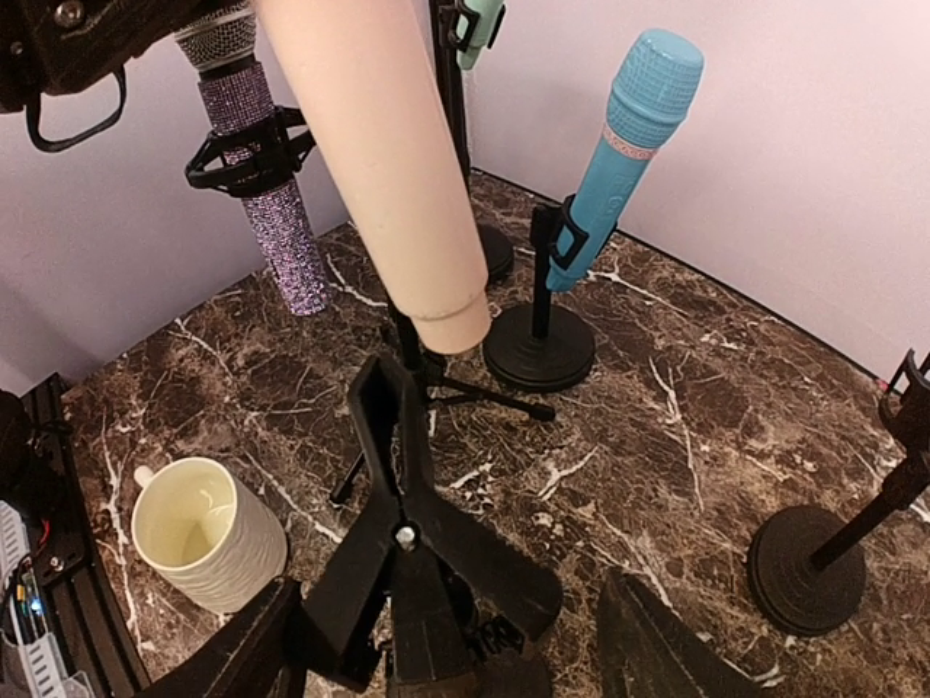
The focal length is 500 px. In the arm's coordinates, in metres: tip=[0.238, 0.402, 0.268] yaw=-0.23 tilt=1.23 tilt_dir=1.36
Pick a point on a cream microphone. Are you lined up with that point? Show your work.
Cream microphone: at (353, 58)
Going straight down, the gripper lands at: (453, 603)
Gap right in the image ≈ -0.016 m
Gap up in the image ≈ 0.075 m
Image right, in the arm's axes = (cos(yaw), sin(yaw)) = (cos(-0.23), sin(-0.23)) = (0.974, -0.228)
Image up, in the arm's axes = (-sin(yaw), cos(yaw)) = (0.228, 0.974)
Move = gap right × image right + gap up × image up = -0.016 × (0.974, -0.228) + 0.075 × (0.228, 0.974) = (0.002, 0.077) m
Target = tip + move = (0.238, 0.402) + (0.002, 0.077) = (0.240, 0.479) m
Length of the move = √(0.002² + 0.077²) = 0.077 m
Lined up (within 0.02 m)? 0.077 ≥ 0.02, so no
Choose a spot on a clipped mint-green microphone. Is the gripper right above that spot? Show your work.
Clipped mint-green microphone: at (483, 35)
Going straight down, the gripper lands at: (453, 603)
Gap right in the image ≈ 0.027 m
Gap up in the image ≈ 0.426 m
Image right, in the arm's axes = (cos(yaw), sin(yaw)) = (cos(-0.23), sin(-0.23)) = (0.974, -0.228)
Image up, in the arm's axes = (-sin(yaw), cos(yaw)) = (0.228, 0.974)
Move = gap right × image right + gap up × image up = 0.027 × (0.974, -0.228) + 0.426 × (0.228, 0.974) = (0.123, 0.409) m
Target = tip + move = (0.238, 0.402) + (0.123, 0.409) = (0.361, 0.811) m
Length of the move = √(0.123² + 0.409²) = 0.427 m
Lined up (within 0.02 m)? 0.427 ≥ 0.02, so no
